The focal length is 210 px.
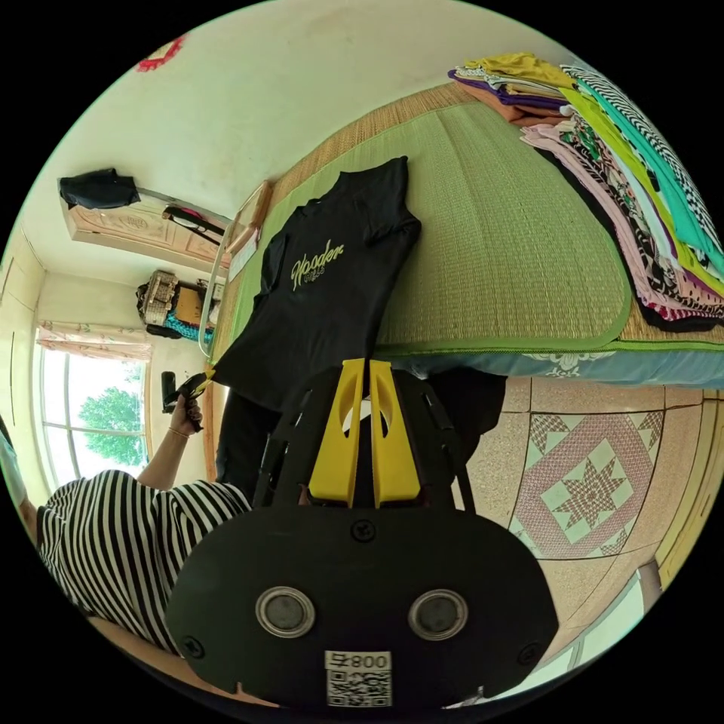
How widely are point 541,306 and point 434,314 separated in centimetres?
18.8

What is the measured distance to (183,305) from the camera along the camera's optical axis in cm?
222.8

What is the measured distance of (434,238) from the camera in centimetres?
38.6

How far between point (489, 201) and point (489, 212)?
3.2 centimetres

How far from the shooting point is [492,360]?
0.319m

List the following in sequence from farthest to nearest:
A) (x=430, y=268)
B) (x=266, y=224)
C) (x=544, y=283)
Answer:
(x=266, y=224) > (x=430, y=268) > (x=544, y=283)

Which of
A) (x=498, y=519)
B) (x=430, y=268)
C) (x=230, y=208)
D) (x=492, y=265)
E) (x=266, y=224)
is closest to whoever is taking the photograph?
(x=492, y=265)

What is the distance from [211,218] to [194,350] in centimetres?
254.6

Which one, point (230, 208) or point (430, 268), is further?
point (230, 208)

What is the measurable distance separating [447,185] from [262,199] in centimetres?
118.7

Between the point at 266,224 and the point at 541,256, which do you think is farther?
the point at 266,224

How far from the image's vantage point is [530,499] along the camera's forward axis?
669 mm

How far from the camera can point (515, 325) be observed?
28.3 cm

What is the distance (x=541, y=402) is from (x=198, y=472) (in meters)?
4.492

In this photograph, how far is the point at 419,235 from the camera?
40.7cm

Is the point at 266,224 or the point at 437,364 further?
the point at 266,224

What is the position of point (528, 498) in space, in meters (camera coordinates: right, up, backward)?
(0.726, -0.582, -0.678)

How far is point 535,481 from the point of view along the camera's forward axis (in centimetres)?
67.2

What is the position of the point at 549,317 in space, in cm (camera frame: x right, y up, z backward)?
(28.4, 7.8, -25.0)

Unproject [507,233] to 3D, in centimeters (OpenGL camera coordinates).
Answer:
(26.3, 24.9, -29.4)

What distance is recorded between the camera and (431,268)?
38.5 centimetres

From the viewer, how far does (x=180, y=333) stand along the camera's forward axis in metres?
2.496

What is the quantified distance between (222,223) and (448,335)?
6.673 ft
